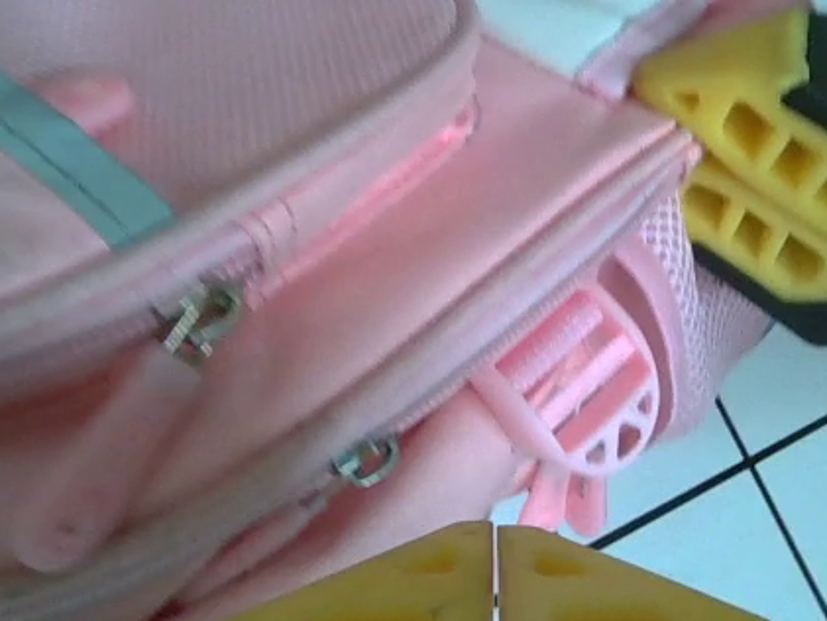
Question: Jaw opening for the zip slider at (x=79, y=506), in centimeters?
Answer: About 1.0 cm

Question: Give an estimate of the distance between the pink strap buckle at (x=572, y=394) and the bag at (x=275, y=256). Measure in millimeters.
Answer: About 64 mm

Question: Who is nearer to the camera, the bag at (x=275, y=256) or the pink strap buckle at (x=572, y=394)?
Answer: The bag

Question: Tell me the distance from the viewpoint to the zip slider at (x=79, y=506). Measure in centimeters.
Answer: About 9.9 cm

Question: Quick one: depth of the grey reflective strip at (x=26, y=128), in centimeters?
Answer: About 10.9 cm

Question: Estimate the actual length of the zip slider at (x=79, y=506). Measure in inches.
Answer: About 1.7 in

